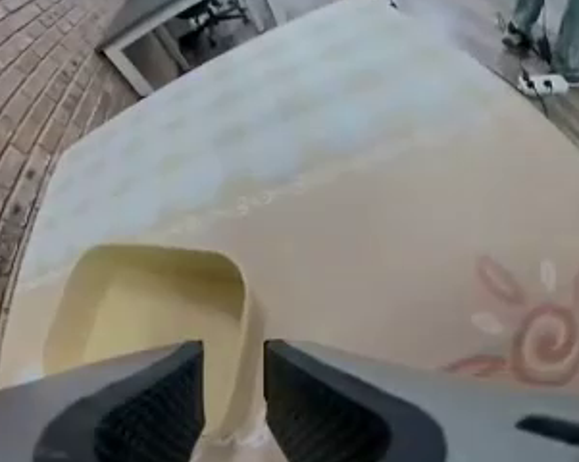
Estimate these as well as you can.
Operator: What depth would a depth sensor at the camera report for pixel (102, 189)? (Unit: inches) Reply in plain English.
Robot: Estimated at 12.9 in.
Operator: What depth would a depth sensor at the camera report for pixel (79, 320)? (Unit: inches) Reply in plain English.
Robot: Estimated at 8.1 in.
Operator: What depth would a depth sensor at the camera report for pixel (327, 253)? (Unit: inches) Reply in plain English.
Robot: Estimated at 8.1 in.
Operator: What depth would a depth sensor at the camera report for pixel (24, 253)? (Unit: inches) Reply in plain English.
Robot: Estimated at 17.6 in.
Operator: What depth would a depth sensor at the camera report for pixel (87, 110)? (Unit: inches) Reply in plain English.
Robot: Estimated at 30.8 in.
